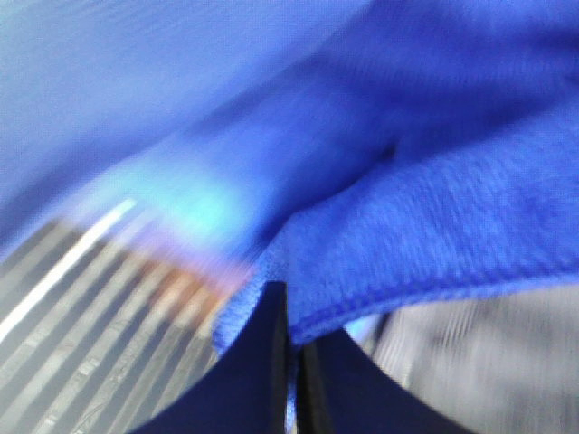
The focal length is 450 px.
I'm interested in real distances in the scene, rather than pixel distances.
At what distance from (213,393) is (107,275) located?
0.126m

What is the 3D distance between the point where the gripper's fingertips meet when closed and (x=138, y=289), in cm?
8.6

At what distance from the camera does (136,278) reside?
0.183 metres

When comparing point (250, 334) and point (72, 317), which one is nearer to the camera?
point (250, 334)

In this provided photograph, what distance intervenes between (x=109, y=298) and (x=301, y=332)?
112mm

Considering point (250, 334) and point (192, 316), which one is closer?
point (250, 334)

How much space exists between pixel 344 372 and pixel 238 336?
0.076ft

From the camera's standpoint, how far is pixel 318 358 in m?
0.080

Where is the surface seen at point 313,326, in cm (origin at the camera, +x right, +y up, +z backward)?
(0.5, -2.7, -9.2)

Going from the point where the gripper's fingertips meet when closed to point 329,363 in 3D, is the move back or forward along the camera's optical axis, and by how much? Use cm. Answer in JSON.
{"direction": "back", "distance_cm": 4.2}

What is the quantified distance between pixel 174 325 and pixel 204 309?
1.3 cm

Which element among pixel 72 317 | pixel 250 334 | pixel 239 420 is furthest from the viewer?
pixel 72 317

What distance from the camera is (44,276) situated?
0.558ft

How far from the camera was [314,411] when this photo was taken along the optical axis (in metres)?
0.065

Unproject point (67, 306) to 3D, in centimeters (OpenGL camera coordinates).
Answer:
(-8.3, -4.1, -16.9)

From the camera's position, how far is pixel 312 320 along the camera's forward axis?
0.308ft

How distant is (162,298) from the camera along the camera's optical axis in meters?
0.183

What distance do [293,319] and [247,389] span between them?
0.027m

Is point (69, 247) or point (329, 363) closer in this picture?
point (329, 363)

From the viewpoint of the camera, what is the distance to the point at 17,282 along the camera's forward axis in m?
0.165

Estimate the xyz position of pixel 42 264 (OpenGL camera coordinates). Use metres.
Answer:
(-0.093, -0.026, -0.171)

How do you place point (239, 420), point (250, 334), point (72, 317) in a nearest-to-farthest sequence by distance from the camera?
point (239, 420), point (250, 334), point (72, 317)

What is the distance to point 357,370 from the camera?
76 millimetres

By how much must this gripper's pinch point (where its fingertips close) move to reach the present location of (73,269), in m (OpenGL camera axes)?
(-0.083, 0.003, -0.054)

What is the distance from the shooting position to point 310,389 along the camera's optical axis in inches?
2.82
